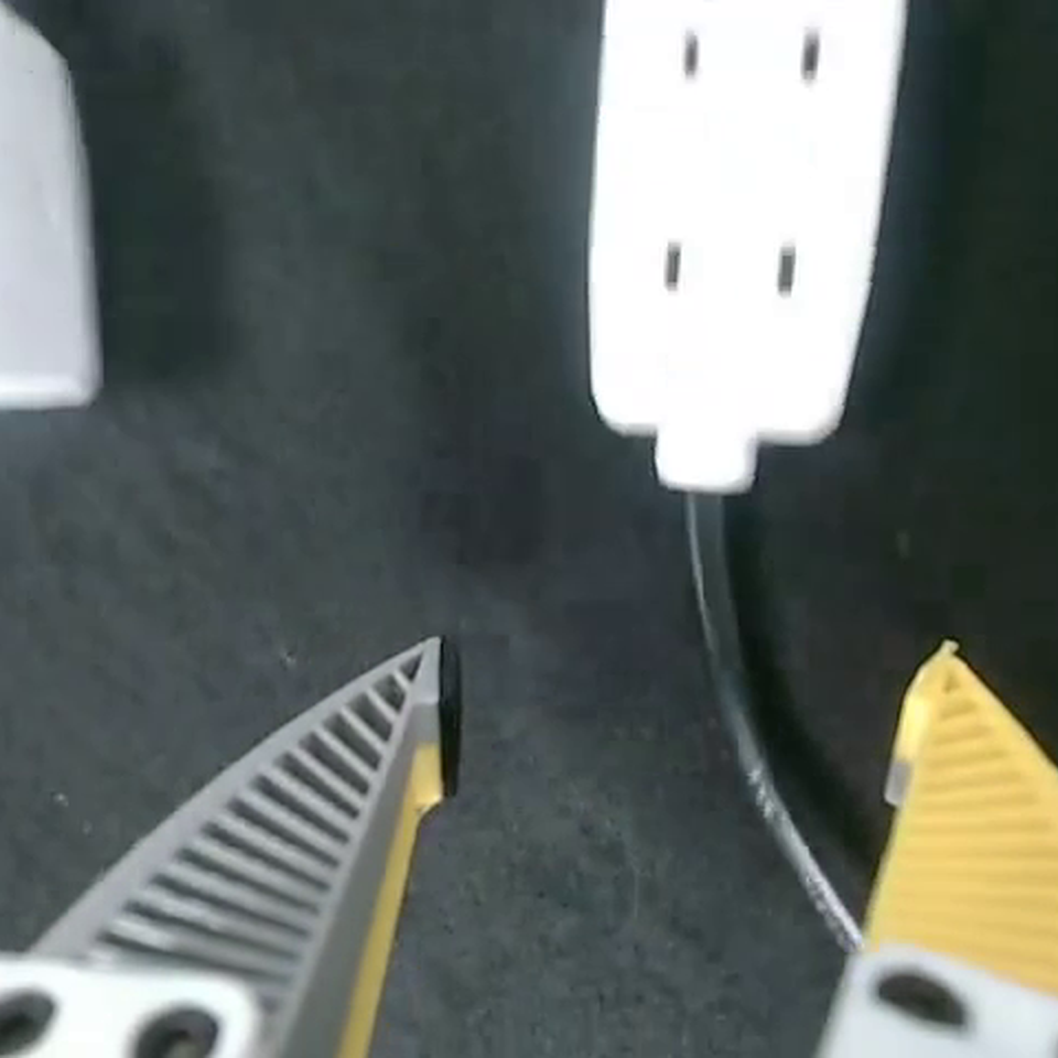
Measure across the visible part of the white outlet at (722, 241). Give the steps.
Physical size ≈ 3.1 cm
Edge pixels: (589, 233), (873, 251)
Size in pixels = √((873 - 589)² + (251 - 233)²) = 285 px
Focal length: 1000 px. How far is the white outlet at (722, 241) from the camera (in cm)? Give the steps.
Depth = focal length · physical size / size in pixels = 1000 · 3.1 / 285 = 10.9 cm
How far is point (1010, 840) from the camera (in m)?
0.094
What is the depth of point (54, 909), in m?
0.160
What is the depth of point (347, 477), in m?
0.140
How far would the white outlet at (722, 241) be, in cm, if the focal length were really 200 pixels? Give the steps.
Depth = focal length · physical size / size in pixels = 200 · 3.1 / 285 = 2.2 cm
